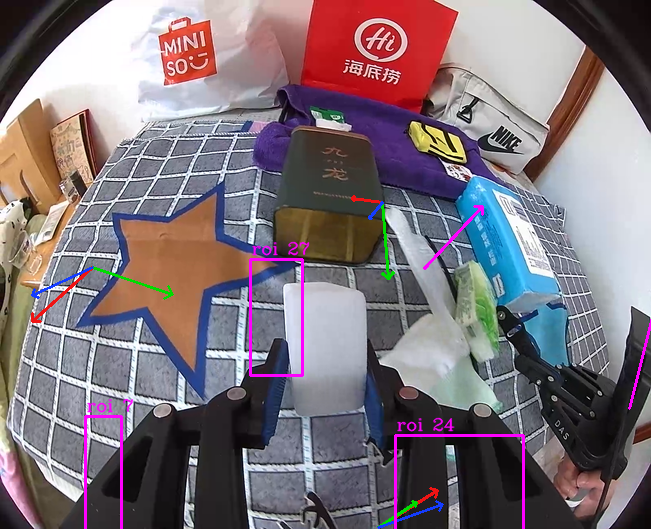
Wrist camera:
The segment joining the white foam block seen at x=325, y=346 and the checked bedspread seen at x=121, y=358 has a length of 6 inches.
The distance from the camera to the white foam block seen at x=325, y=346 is 4 inches.
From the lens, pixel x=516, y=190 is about 15 inches away.
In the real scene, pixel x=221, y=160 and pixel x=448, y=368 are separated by 12 inches, point to point.
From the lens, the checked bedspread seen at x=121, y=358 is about 5 inches away.
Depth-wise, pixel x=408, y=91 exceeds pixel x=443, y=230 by 3 inches.
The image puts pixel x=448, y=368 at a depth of 6 inches.
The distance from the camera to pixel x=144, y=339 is 6 inches.
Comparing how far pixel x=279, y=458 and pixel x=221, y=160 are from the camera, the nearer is pixel x=279, y=458.
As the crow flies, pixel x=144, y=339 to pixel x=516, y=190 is 25 inches.
